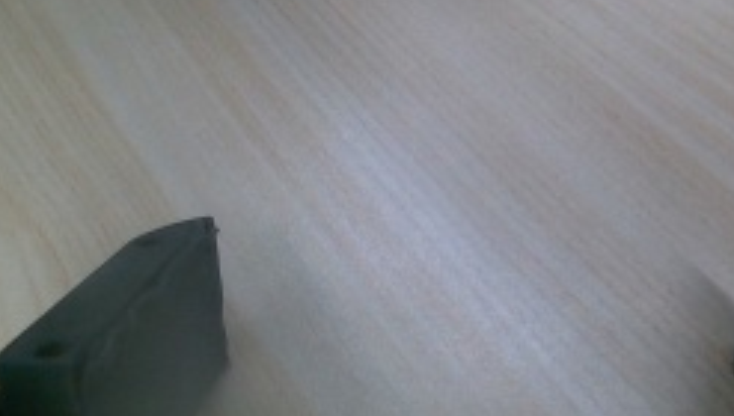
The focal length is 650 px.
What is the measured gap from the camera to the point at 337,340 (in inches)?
4.06

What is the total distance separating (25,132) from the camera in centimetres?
13.0

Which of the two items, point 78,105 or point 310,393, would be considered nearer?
point 310,393

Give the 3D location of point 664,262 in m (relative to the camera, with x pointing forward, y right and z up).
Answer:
(0.104, 0.050, -0.009)

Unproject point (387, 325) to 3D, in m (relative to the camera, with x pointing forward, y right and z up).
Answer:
(0.104, 0.004, -0.019)

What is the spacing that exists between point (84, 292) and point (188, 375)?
0.017 meters

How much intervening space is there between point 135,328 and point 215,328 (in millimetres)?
24

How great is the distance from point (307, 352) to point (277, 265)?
0.016m

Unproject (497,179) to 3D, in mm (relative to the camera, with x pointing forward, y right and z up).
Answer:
(115, 24, 5)

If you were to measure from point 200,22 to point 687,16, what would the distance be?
103mm

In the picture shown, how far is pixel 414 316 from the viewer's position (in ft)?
0.341

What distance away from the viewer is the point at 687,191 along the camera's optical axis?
110 mm

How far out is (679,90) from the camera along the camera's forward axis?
0.121 metres

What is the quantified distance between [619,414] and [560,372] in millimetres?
10

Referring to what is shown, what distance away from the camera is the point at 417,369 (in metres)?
0.100

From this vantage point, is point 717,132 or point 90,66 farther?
point 90,66

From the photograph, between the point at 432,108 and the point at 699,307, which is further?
the point at 432,108

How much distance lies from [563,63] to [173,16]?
3.25 inches

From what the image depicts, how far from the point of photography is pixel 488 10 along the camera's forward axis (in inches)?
5.33

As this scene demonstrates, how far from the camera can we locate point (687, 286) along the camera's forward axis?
102mm

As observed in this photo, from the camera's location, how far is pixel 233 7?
14.2 cm
